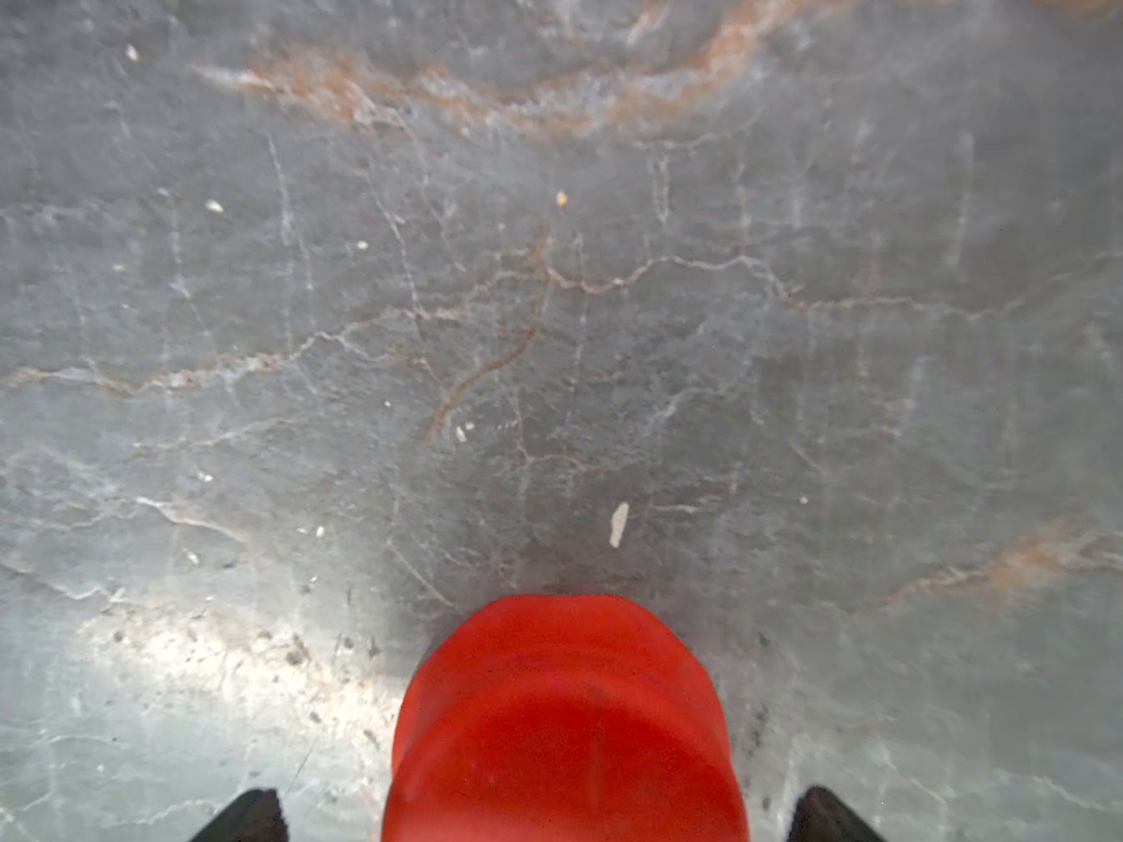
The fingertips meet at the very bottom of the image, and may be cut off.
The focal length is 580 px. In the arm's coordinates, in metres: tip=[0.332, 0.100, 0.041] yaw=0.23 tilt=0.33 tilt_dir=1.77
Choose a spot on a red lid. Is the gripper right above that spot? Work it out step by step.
Red lid: at (563, 838)
Going straight down, the gripper lands at: (541, 803)
Offset right in the picture ≈ 0.005 m
Offset up in the picture ≈ -0.006 m
Picture right, in the arm's axes = (cos(yaw), sin(yaw)) = (cos(0.23), sin(0.23)) = (0.974, 0.228)
Picture up, in the arm's axes = (-sin(yaw), cos(yaw)) = (-0.228, 0.974)
Move = offset right * picture right + offset up * picture up = 0.005 * (0.974, 0.228) + (-0.006) * (-0.228, 0.974) = (0.006, -0.005) m
Goal = tip + move = (0.332, 0.100) + (0.006, -0.005) = (0.338, 0.095) m
Length of the move = sqrt(0.006^2 + (-0.005)^2) = 0.008 m
Lined up (within 0.02 m)? 0.008 < 0.02, so yes
